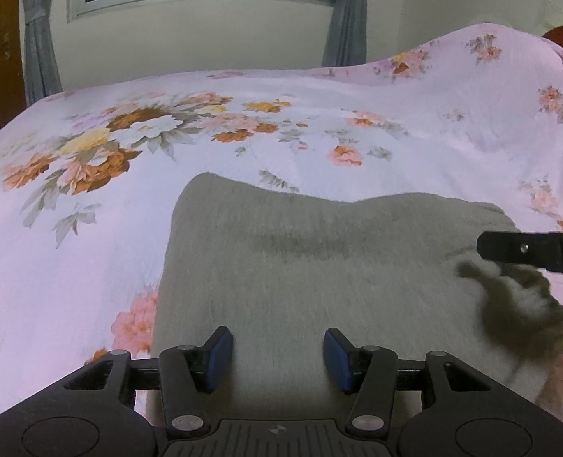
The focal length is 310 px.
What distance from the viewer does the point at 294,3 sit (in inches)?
60.77

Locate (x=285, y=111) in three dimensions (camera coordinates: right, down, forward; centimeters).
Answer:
(0.9, -23.9, 59.7)

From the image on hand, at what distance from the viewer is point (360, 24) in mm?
1579

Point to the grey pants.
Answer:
(299,264)

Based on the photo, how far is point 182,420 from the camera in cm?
5.7

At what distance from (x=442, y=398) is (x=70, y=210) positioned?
38.4 cm

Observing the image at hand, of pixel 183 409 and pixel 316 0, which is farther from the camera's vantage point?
pixel 316 0

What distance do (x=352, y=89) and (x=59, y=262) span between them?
838 mm

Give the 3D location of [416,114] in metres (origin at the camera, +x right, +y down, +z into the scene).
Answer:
(0.324, -0.281, 0.657)

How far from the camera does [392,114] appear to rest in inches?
25.21

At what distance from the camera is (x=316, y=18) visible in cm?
162.7

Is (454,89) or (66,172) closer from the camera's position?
(66,172)

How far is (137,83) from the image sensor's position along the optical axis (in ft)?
2.984

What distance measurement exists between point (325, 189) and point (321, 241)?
166mm

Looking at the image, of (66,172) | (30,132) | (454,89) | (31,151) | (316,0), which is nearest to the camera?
(66,172)

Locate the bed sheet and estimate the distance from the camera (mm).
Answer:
(72,264), 235 mm

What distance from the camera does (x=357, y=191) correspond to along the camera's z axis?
364 millimetres

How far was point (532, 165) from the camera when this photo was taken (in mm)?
467

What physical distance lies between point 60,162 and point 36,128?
1.119 ft
